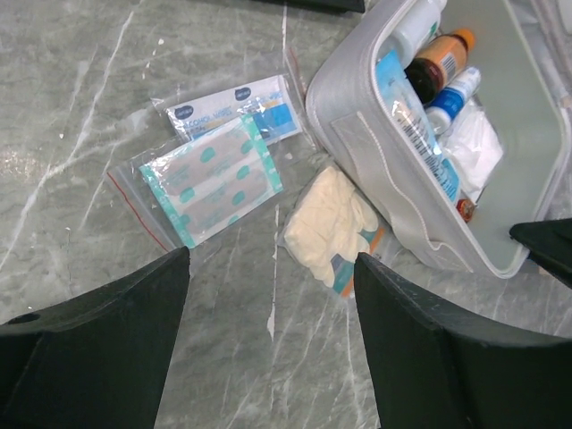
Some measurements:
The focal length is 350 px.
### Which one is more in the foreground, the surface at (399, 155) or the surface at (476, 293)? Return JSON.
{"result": "surface at (399, 155)"}

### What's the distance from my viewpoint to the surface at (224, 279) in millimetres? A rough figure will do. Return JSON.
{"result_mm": 267}

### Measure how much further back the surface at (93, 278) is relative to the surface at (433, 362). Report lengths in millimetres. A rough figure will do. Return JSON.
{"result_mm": 153}

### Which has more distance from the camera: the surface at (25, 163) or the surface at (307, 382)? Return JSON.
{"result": "surface at (307, 382)"}

